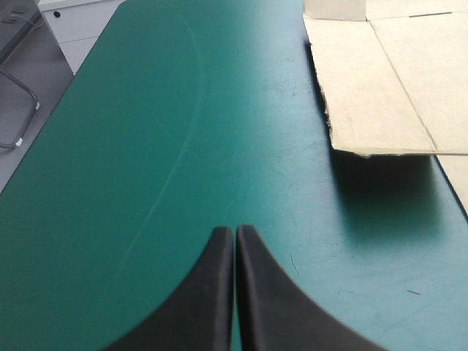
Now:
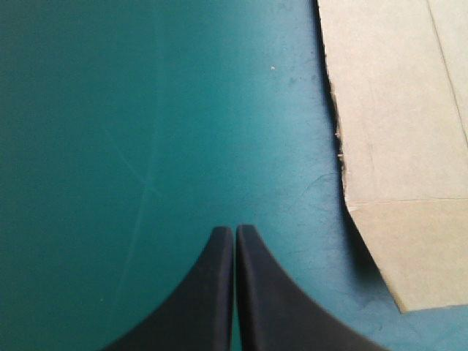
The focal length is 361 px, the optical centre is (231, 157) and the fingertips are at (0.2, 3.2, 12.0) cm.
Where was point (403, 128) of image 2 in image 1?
[373, 111]
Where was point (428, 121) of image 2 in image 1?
[391, 108]
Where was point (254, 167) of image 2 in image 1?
[265, 137]
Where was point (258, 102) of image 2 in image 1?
[269, 105]
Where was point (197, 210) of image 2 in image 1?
[219, 162]
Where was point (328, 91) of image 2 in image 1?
[319, 91]
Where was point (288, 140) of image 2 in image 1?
[291, 123]
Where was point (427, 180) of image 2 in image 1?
[392, 138]
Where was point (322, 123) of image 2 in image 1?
[316, 115]
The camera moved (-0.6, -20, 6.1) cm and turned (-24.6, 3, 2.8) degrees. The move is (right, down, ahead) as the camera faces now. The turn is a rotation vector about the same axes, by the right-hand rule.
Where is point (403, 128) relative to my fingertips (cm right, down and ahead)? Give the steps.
Match in image 1: (373, 111)
Lens distortion: small
Corrected for the turn = (373, 111) rotated by (24.6, -3, -2.8) degrees = (366, -72)
Disparity in y = -72 - 128 = -200 px
Pixels from centre = -72 - 157 = -229 px
Depth = (focal length · move down - pixels from centre · move ahead) / disparity = (361 · (-20) - (-229) · 6.1) / (-200) = (-7220 - (-1396.9)) / (-200) = -5823.1 / (-200) = 29.1 cm
Right of the camera = (x - centre x) · depth / focal length = (403 - 231) · 29.1 / 361 = 13.9 cm
Down from the camera = (y - centre y) · depth / focal length = (128 - 157) · 29.1 / 361 = -2.3 cm
From the fingertips = (right, down, depth) - fingertips = (13.9, -2.3, 29.1) - (0.2, 3.2, 12.0) = (13.7, -5.5, 17.1) cm
Between the fingers? no
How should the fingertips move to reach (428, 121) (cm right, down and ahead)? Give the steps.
Match in image 1: (391, 108)
Lens distortion: small
Corrected for the turn = (391, 108) rotated by (24.6, -3, -2.8) degrees = (387, -77)
Disparity in y = -77 - 121 = -198 px
Pixels from centre = -77 - 157 = -234 px
Depth = (focal length · move down - pixels from centre · move ahead) / disparity = (361 · (-20) - (-234) · 6.1) / (-198) = (-7220 - (-1427.4)) / (-198) = -5792.6 / (-198) = 29.3 cm
Right of the camera = (x - centre x) · depth / focal length = (428 - 231) · 29.3 / 361 = 16.0 cm
Down from the camera = (y - centre y) · depth / focal length = (121 - 157) · 29.3 / 361 = -2.9 cm
From the fingertips = (right, down, depth) - fingertips = (16.0, -2.9, 29.3) - (0.2, 3.2, 12.0) = (15.8, -6.1, 17.3) cm
Between the fingers? no
